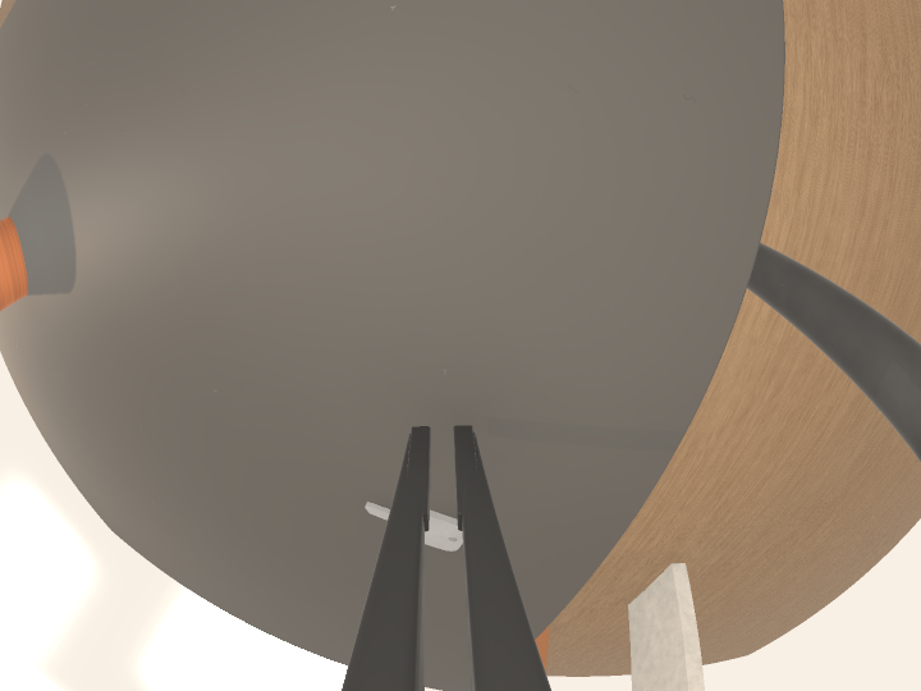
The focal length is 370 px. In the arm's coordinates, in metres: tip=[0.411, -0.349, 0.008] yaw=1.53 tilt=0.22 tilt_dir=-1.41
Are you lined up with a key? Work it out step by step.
Key: pixel (438, 532)
Spot straight below the gripper: (447, 420)
Gap right in the picture ≈ -0.005 m
Gap up in the picture ≈ -0.065 m
Picture right, in the arm's axes = (cos(yaw), sin(yaw)) = (cos(1.53), sin(1.53)) = (0.041, 0.999)
Picture up, in the arm's axes = (-sin(yaw), cos(yaw)) = (-0.999, 0.041)
Move = gap right × picture right + gap up × picture up = -0.005 × (0.041, 0.999) + (-0.065) × (-0.999, 0.041) = (0.065, -0.008) m
New position = tip + move = (0.411, -0.349) + (0.065, -0.008) = (0.476, -0.357) m
Length of the move = √(0.065² + (-0.008)²) = 0.065 m
Lined up (within 0.02 m)? 0.065 ≥ 0.02, so no
